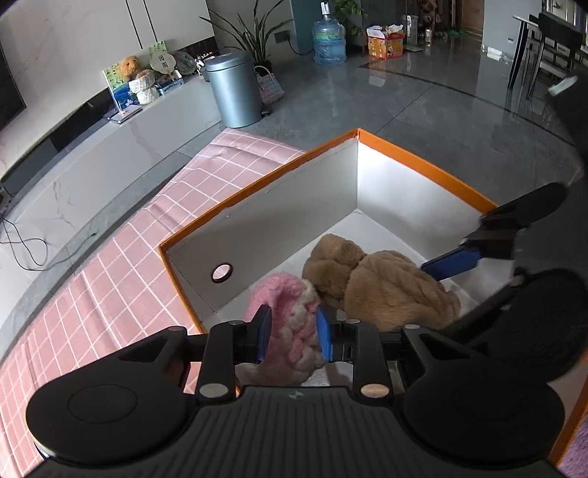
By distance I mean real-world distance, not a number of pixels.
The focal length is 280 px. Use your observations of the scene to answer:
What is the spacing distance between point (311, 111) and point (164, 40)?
986 millimetres

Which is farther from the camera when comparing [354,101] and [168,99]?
[354,101]

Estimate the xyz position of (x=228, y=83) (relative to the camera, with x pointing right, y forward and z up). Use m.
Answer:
(-0.338, 1.176, 0.808)

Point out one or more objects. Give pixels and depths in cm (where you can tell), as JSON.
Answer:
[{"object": "pink checked cloth", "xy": [121, 294], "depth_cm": 28.2}, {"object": "brown plush toy", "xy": [382, 287]}, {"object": "grey bin", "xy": [235, 92], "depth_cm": 122.5}, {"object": "water bottle", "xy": [328, 40]}]

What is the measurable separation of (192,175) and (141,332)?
254 millimetres

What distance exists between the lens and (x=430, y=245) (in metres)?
0.262

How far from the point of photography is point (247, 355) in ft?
0.306

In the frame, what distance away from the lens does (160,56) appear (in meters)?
1.119

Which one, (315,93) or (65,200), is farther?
(315,93)

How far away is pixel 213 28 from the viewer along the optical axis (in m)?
1.279

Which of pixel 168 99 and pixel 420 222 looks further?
pixel 168 99

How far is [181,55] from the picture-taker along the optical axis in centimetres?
122.6

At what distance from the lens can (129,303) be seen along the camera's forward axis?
0.272 metres

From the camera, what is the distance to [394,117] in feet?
4.135

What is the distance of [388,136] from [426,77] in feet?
3.462

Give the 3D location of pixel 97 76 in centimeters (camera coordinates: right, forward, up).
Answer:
(-104.0, 94.5, 88.5)

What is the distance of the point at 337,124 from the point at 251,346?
1.355m

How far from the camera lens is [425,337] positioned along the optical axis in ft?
0.270
